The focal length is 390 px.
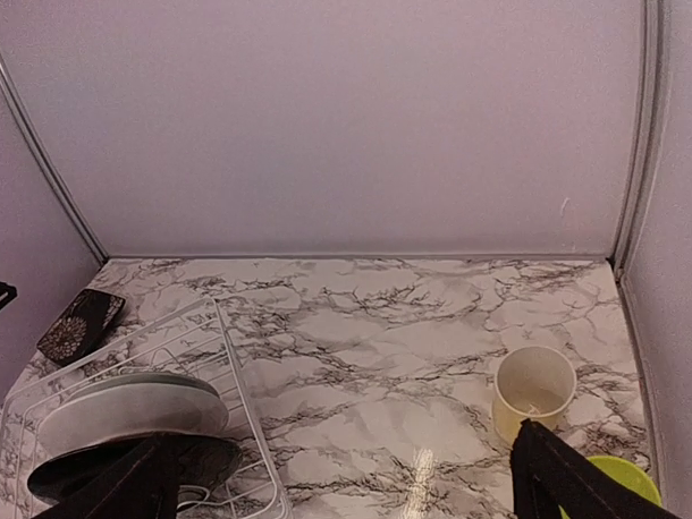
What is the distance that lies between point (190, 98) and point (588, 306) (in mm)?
694

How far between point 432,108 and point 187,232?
1.843 ft

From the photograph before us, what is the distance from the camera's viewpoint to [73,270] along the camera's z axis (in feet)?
2.838

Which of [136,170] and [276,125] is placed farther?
[136,170]

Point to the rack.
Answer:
(229,365)

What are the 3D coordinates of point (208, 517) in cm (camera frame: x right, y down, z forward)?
(-16.0, 30.3, 37.0)

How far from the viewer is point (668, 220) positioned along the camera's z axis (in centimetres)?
38.2

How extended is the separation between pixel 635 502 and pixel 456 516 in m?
0.355

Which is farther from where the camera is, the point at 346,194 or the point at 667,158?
the point at 346,194

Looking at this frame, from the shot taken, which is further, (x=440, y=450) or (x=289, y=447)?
(x=289, y=447)

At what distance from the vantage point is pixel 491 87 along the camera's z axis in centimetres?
45.3

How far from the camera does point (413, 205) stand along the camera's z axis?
0.606 m

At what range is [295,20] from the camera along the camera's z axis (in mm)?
458

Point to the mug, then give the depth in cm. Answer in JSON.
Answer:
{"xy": [532, 390], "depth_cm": 37.4}

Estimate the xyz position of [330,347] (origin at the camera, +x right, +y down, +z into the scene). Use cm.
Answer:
(-2.1, 12.3, 54.0)

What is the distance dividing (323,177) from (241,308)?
259 mm

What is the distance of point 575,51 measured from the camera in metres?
0.383

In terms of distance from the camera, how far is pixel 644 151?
1.339 ft

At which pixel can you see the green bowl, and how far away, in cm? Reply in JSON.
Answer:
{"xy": [633, 479], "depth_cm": 23.4}

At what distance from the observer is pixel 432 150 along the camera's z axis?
21.09 inches
